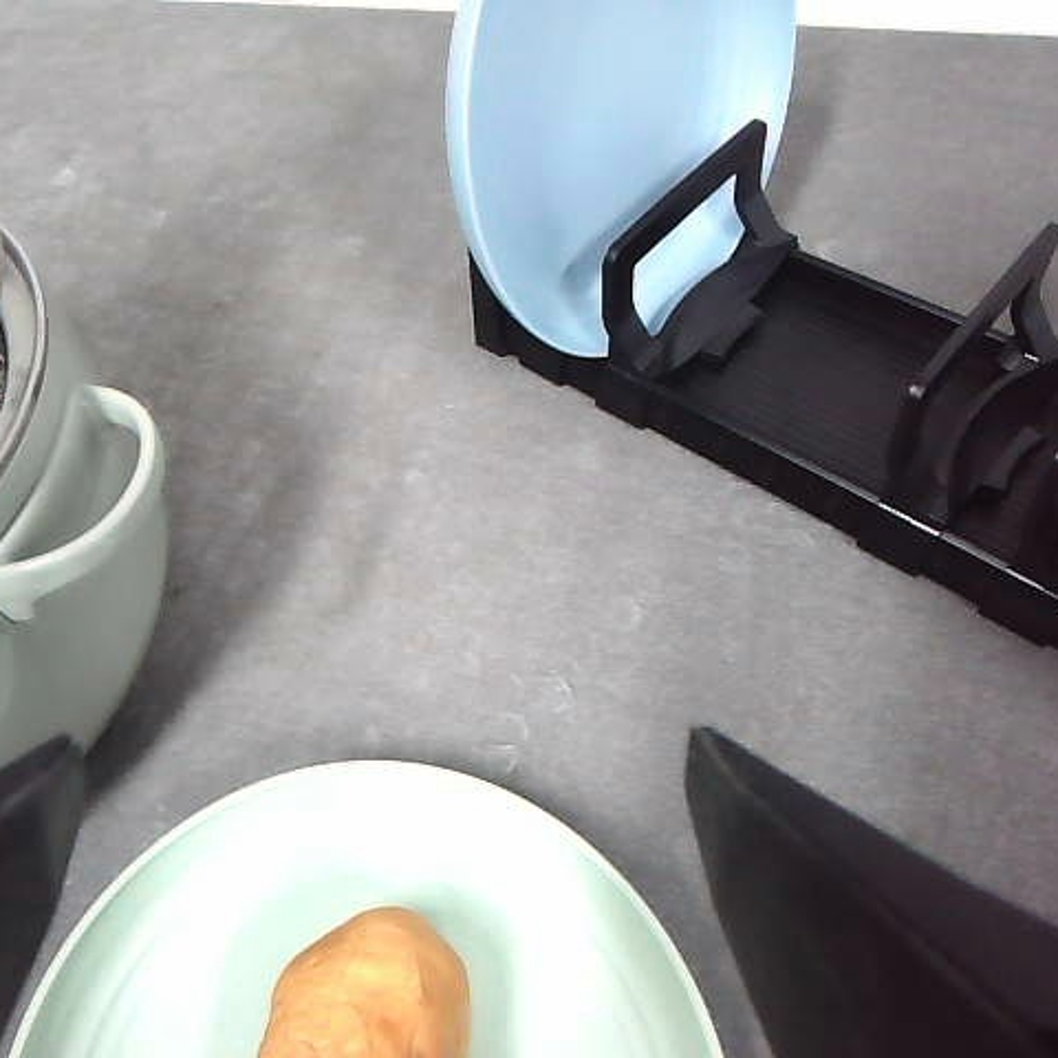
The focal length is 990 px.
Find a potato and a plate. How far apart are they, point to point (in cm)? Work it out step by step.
Potato: at (378, 990), depth: about 25.5 cm
Plate: at (168, 970), depth: about 31.2 cm
Difference in the image plane: about 6.9 cm
Depth difference = 31.2 - 25.5 = 5.7 cm
Distance = sqrt(difference in the image plane^2 + depth difference^2) = sqrt(6.9^2 + 5.7^2) = 8.9 cm
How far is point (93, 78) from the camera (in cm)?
66.1
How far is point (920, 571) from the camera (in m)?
0.364
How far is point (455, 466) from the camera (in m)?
0.426
